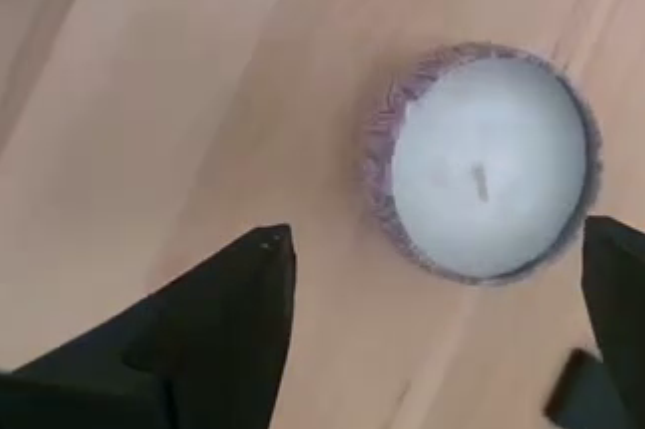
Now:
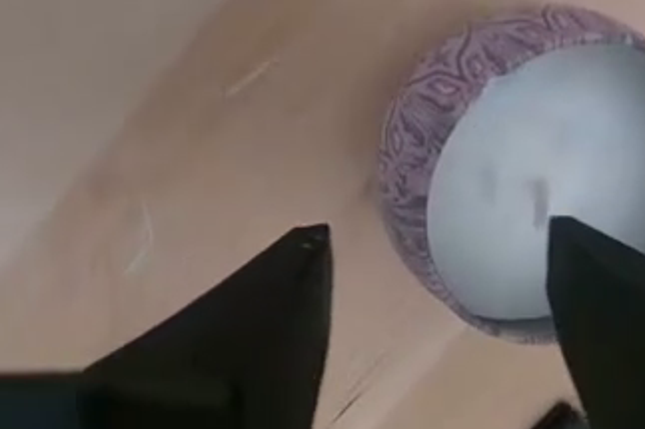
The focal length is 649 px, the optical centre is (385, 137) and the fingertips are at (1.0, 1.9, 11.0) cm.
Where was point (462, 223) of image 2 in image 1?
[427, 210]
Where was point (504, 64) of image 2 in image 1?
[414, 94]
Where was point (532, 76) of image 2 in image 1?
[438, 96]
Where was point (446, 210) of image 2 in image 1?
[411, 203]
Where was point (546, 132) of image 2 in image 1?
[470, 131]
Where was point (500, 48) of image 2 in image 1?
[410, 84]
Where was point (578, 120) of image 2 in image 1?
[489, 117]
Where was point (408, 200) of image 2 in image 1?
[382, 203]
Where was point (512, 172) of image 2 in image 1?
[456, 166]
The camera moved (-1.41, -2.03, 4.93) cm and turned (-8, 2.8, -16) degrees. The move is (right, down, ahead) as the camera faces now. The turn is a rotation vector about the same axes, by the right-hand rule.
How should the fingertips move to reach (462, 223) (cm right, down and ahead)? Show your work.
Same point in image 1: (427, 210)
Lens distortion: small
Corrected for the turn = (427, 210) rotated by (8, -2.8, 16) degrees = (386, 124)
Shift in y = 124 − 223 = -99 px
Pixels from centre = 124 − 137 = -13 px
Depth = (focal length × move down − pixels from centre × move ahead) / shift = (649 × (-2.03) − (-13) × 4.93) / (-99) = (-1317.47 − (-64.09)) / (-99) = -1253.38 / (-99) = 12.7 cm
Right of the camera = (x − centre x) × depth / focal length = (462 − 385) × 12.7 / 649 = 1.5 cm
Down from the camera = (y − centre y) × depth / focal length = (223 − 137) × 12.7 / 649 = 1.7 cm
From the fingertips = (right, down, depth) − fingertips = (1.5, 1.7, 12.7) − (1.0, 1.9, 11.0) = (0.5, -0.2, 1.7) cm
Would the fingertips close on that exact spot? no
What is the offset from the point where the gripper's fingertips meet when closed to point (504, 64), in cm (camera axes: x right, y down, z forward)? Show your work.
Same point in image 1: (414, 94)
Lens distortion: small
Corrected for the turn = (414, 94) rotated by (8, -2.8, 16) degrees = (407, 8)
Shift in x = 407 − 504 = -97 px
Pixels from centre = 407 − 385 = 22 px
Depth = (focal length × move right − pixels from centre × move ahead) / shift = (649 × (-1.41) − 22 × 4.93) / (-97) = (-915.09 − 108.46) / (-97) = -1023.55 / (-97) = 10.6 cm
Right of the camera = (x − centre x) × depth / focal length = (504 − 385) × 10.6 / 649 = 1.9 cm
Down from the camera = (y − centre y) × depth / focal length = (64 − 137) × 10.6 / 649 = -1.2 cm
From the fingertips = (right, down, depth) − fingertips = (1.9, -1.2, 10.6) − (1.0, 1.9, 11.0) = (0.9, -3.1, -0.4) cm
Would the fingertips close on that exact spot? no
